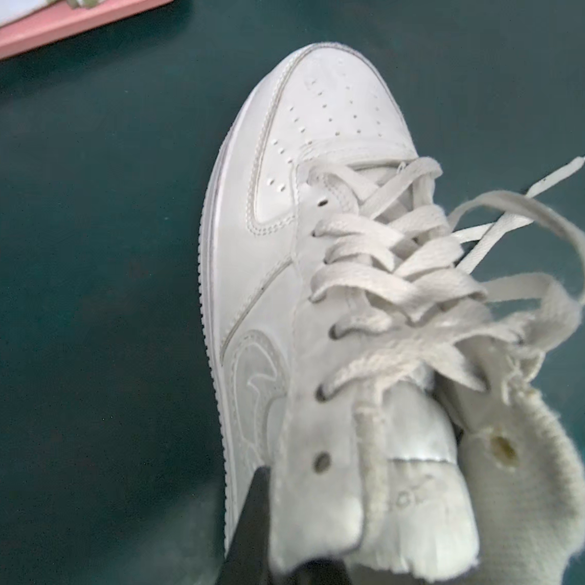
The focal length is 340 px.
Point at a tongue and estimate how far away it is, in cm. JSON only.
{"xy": [422, 531], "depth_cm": 6.9}
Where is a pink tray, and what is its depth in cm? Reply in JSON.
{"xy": [57, 22], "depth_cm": 16.0}
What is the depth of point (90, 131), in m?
0.163
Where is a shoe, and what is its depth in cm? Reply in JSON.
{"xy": [360, 348], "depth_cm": 8.6}
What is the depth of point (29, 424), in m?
0.135
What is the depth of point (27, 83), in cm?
15.9
